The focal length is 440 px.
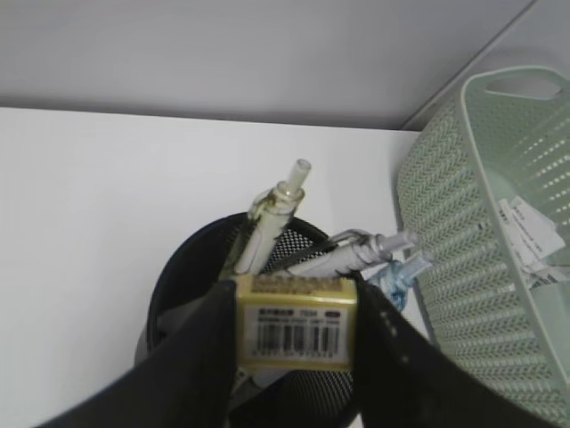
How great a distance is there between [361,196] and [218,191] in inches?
4.02

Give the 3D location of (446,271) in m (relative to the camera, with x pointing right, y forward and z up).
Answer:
(0.095, 0.260, -0.044)

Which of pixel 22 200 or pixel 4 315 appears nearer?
pixel 4 315

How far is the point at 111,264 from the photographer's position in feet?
0.761

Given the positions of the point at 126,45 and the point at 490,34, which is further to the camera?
the point at 490,34

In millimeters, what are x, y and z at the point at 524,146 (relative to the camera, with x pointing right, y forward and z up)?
(180, 332, 38)

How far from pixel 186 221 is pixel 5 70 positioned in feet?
0.405

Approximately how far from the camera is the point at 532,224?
327mm

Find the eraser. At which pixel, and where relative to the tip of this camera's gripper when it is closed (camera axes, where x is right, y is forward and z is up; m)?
[297, 322], offset (0.000, -0.009, 0.004)

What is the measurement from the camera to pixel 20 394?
0.196 meters

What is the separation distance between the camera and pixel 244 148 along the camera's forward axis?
0.291 metres

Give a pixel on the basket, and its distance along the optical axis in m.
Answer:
(463, 223), 0.244 m

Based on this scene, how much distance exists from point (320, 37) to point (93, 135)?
144 millimetres

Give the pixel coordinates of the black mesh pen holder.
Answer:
(177, 277)

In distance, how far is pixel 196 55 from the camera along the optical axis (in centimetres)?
24.9

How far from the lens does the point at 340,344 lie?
11.1 cm

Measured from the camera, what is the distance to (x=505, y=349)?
223 mm

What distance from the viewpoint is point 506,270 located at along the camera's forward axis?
0.713 ft

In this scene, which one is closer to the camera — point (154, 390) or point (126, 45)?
point (154, 390)

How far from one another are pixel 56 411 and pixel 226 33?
0.202m
